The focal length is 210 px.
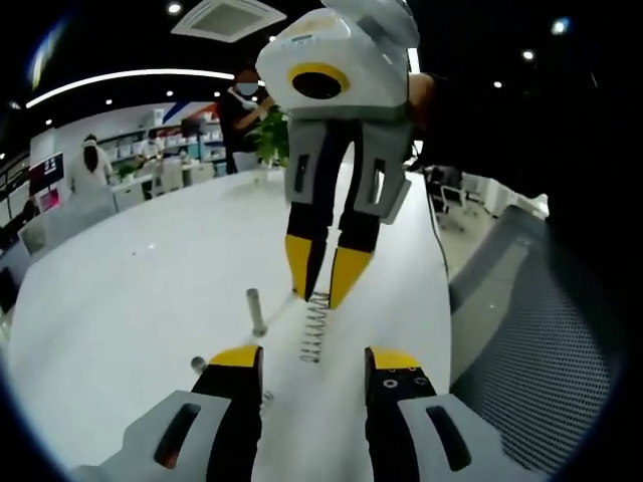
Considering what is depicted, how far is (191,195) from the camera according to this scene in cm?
80.5

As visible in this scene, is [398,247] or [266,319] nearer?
[266,319]

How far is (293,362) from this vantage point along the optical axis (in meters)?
0.184

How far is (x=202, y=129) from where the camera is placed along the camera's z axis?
331.8 centimetres

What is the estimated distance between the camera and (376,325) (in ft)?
0.749

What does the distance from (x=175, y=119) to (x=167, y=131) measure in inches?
12.86

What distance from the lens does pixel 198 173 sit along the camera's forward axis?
2.515 m

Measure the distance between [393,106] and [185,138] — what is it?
461.7 cm

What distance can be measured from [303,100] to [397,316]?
24.2 centimetres

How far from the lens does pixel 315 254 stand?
0.465 ft

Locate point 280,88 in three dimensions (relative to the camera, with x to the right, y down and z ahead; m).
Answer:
(-0.021, -0.084, 0.088)

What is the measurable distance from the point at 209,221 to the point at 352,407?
53.3cm

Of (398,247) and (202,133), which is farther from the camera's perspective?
(202,133)

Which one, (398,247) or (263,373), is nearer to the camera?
(263,373)

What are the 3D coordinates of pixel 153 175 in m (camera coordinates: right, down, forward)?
(-2.127, -0.938, 1.973)

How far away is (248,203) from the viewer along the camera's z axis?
66.1 centimetres

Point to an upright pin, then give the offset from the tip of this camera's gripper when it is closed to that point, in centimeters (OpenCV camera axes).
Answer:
(257, 311), offset (-6.5, 0.3, 8.2)

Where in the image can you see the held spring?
(315, 327)

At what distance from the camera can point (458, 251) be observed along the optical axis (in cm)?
194.7
